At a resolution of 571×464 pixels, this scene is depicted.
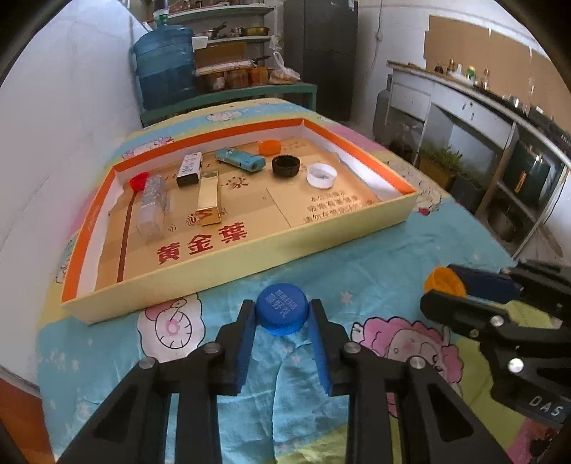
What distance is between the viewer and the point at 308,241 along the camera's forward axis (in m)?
0.145

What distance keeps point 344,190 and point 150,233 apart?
0.189 metres

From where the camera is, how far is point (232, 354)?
0.079 m

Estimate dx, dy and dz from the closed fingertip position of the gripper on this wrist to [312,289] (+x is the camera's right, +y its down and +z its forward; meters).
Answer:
(0.019, -0.009, 0.010)

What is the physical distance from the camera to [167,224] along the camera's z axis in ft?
0.594

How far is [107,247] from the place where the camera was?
0.164m

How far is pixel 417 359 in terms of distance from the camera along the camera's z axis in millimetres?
66

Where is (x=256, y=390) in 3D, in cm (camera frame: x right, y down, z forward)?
(-1.4, 7.5, 9.9)

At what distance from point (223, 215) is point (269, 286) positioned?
89 mm

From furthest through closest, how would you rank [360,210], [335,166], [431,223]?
[335,166], [431,223], [360,210]

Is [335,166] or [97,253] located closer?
[97,253]

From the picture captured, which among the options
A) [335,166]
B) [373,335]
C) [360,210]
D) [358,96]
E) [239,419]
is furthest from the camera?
[358,96]

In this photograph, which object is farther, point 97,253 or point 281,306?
point 97,253

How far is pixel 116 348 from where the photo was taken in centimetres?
10.5

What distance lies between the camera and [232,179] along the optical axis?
0.221m

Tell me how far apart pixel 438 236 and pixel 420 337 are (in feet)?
0.365

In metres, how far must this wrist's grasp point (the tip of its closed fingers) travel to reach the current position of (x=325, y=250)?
0.056

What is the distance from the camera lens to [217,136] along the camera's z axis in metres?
0.272

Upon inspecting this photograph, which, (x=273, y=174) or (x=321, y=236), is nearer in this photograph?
(x=321, y=236)

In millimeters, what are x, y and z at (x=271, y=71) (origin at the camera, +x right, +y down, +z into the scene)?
(-53, -854, 799)

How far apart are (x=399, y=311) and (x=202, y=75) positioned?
1076 millimetres

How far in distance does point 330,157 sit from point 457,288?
8.29 inches

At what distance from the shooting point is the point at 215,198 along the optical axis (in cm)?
17.3

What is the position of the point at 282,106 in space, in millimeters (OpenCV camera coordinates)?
(0, -388, 504)

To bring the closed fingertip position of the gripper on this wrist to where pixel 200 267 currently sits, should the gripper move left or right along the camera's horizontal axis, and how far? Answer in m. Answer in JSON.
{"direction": "left", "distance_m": 0.047}

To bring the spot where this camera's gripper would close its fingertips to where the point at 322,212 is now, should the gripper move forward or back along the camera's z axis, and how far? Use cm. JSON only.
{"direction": "forward", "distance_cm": 5.9}

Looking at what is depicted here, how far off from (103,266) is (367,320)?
0.218 m
